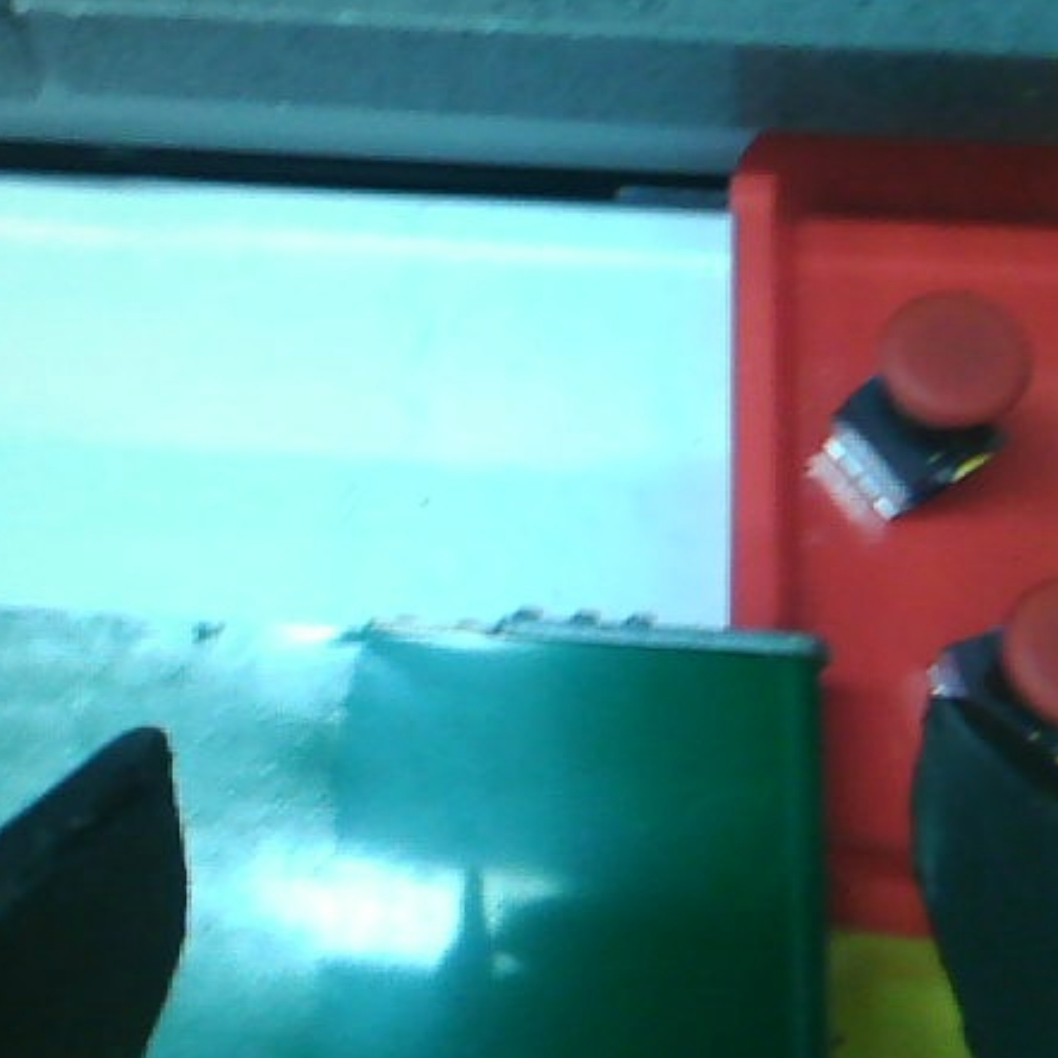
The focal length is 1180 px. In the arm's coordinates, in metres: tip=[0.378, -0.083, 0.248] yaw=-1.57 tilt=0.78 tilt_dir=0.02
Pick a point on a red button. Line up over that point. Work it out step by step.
Red button: at (956, 360)
Going straight down, the gripper lands at: (578, 921)
Gap right in the image ≈ 0.100 m
Gap up in the image ≈ 0.132 m
Image right, in the arm's axes = (cos(yaw), sin(yaw)) = (cos(-1.57), sin(-1.57)) = (0.001, -1.000)
Image up, in the arm's axes = (-sin(yaw), cos(yaw)) = (1.000, 0.001)
Move = gap right * image right + gap up * image up = 0.100 * (0.001, -1.000) + 0.132 * (1.000, 0.001) = (0.132, -0.100) m
Goal = tip + move = (0.378, -0.083) + (0.132, -0.100) = (0.510, -0.183) m
Length of the move = sqrt(0.132^2 + (-0.100)^2) = 0.166 m
Lined up before the move (within 0.02 m)? 0.166 >= 0.02, so no
